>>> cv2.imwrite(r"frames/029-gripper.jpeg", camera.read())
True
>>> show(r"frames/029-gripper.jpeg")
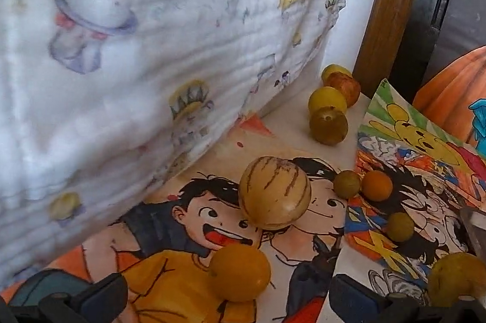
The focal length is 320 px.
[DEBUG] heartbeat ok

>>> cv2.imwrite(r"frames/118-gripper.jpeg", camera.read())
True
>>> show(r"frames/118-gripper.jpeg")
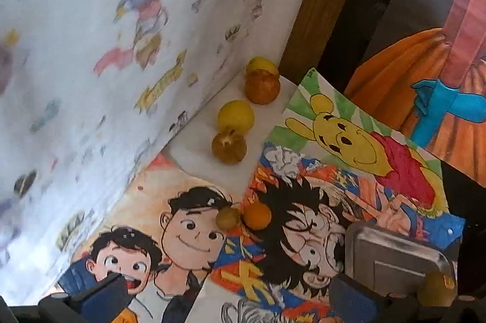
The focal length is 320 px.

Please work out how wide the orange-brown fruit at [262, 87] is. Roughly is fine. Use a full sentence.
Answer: The true width of the orange-brown fruit at [262, 87] is 6 cm.
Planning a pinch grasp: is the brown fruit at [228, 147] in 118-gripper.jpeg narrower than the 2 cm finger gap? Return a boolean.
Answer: False
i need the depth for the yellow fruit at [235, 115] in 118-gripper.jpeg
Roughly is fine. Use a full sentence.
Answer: The z-distance from the camera to the yellow fruit at [235, 115] in 118-gripper.jpeg is 45 cm.
